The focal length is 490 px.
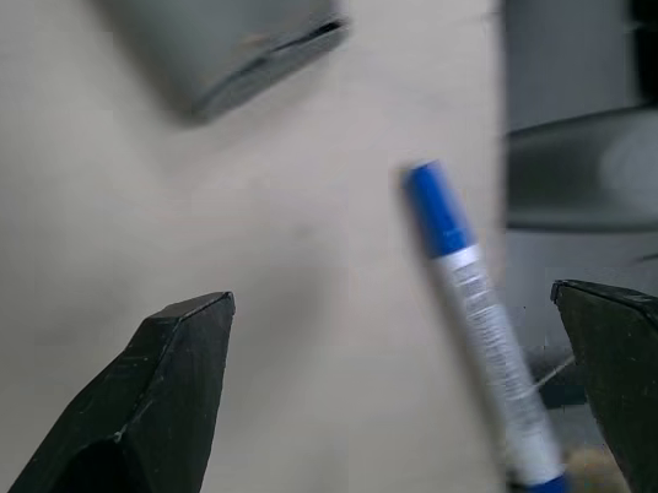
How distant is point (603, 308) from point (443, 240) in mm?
81

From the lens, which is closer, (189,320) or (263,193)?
(189,320)

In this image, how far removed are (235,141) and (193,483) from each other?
0.10 metres

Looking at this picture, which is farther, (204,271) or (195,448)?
(204,271)

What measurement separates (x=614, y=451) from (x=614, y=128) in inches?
12.38

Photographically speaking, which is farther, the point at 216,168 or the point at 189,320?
the point at 216,168

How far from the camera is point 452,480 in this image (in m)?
0.17

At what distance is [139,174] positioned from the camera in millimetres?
150

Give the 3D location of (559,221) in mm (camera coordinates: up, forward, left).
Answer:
(20, 376, -182)

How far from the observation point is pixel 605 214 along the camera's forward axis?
34.1cm

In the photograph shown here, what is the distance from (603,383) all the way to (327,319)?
3.63 inches

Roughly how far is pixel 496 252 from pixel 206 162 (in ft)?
0.34

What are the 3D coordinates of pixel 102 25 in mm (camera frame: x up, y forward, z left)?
(66, 146, 67)

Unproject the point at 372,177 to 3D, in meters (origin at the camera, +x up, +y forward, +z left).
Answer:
(0.023, 0.163, -0.015)

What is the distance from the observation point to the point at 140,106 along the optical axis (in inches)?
5.85

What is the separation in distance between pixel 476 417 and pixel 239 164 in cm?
12.4

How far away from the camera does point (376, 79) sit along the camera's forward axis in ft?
0.53

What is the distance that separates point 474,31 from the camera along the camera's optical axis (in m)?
0.17

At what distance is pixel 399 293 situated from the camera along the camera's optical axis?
168mm

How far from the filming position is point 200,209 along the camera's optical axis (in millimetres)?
153

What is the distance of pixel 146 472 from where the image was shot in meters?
0.06
